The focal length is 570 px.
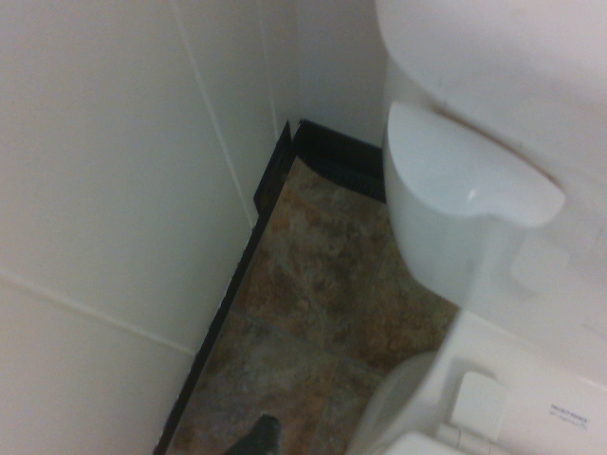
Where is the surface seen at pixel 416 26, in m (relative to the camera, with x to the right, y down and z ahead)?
(0.037, -0.064, 0.190)

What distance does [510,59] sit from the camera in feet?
0.605

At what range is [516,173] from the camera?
9.11 inches

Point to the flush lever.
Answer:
(469, 175)

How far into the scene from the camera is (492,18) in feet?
0.582

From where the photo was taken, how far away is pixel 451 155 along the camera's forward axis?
0.236 m

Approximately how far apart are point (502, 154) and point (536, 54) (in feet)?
0.191

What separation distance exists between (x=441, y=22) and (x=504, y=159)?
71 mm

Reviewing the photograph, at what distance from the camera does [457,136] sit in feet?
0.769

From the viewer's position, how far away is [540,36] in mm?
176

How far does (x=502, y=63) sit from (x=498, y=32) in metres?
0.011

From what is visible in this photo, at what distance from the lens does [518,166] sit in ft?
0.758

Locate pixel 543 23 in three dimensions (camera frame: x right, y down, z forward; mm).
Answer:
(72, -60, 174)

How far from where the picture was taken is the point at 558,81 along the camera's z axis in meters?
0.182
